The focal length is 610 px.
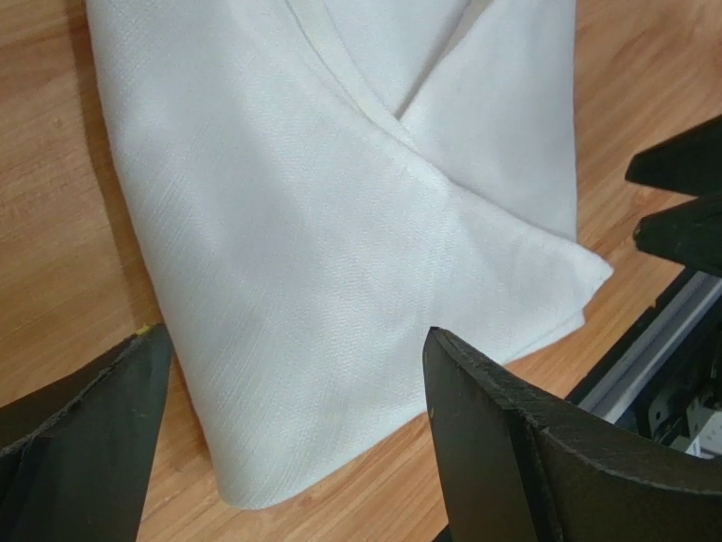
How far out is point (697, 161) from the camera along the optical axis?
10.61 inches

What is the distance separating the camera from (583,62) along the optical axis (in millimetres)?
336

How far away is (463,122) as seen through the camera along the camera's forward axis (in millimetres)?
279

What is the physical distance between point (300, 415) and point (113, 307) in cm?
7.0

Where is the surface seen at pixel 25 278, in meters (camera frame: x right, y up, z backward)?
(-0.100, -0.002, -0.169)

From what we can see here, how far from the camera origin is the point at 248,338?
0.628 ft

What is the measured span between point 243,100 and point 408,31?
0.088 metres

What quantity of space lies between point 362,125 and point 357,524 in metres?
0.174

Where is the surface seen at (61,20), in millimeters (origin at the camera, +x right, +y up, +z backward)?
(-88, 73, -167)

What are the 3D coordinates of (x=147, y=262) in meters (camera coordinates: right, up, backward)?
(-0.067, 0.003, -0.184)

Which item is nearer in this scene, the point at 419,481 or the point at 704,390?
the point at 419,481

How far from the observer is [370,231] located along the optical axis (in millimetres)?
241

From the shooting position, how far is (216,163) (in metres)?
0.195

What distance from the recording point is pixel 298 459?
196 mm

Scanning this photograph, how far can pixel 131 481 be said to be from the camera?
0.112 meters

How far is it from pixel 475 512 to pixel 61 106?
0.154m

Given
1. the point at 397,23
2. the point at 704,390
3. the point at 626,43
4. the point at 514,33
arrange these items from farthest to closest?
the point at 704,390, the point at 626,43, the point at 514,33, the point at 397,23

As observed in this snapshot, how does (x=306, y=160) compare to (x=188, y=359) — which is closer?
(x=188, y=359)

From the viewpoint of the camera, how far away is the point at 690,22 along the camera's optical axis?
407 mm

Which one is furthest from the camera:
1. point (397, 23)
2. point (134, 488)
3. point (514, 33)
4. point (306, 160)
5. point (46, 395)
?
point (514, 33)

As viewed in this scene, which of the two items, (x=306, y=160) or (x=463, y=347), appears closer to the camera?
(x=463, y=347)

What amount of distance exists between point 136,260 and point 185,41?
0.234 feet

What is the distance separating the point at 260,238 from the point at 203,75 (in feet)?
0.185
